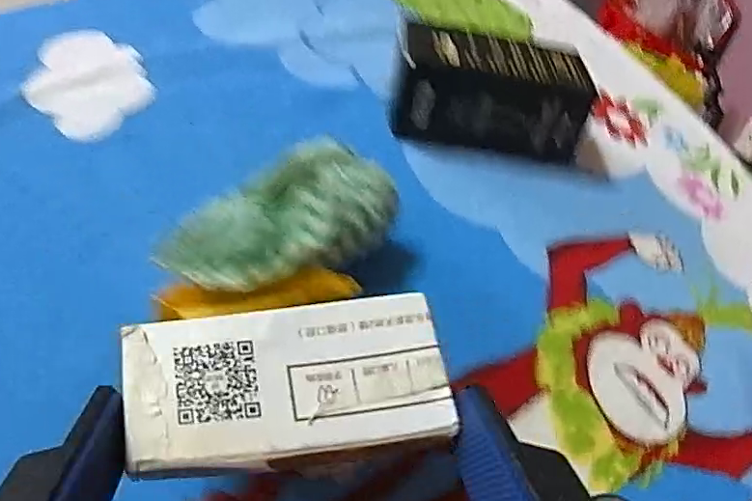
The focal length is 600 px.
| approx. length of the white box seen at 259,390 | 2.5 inches |
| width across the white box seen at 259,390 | 1.3 inches |
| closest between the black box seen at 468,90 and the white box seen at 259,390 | the white box |
